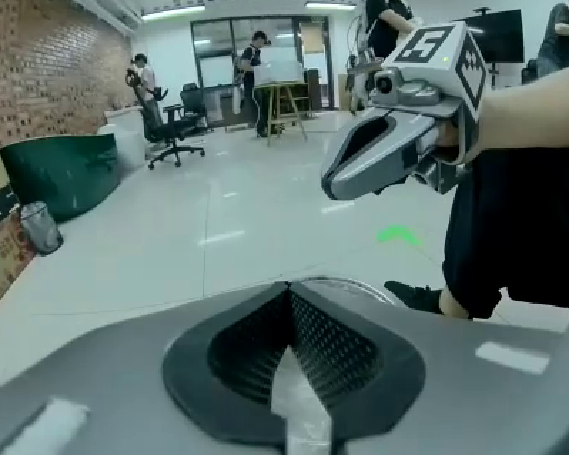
how much behind pixel <103, 100> is pixel <164, 30>
Options: 391 centimetres | 119 centimetres | 216 centimetres | 66 centimetres
66 centimetres
how much behind pixel <170, 304> is pixel <97, 130>
Options: 316 centimetres | 147 centimetres
147 centimetres
how much behind pixel <91, 237> is pixel <136, 13>
Options: 184 centimetres | 109 centimetres
109 centimetres
What's the range from the camera to pixel <438, 281>?
Options: 141 centimetres | 65 centimetres
65 centimetres
Please determine how far apart pixel <438, 281> and pixel <103, 100> are.
Options: 408 centimetres | 635 centimetres
408 centimetres
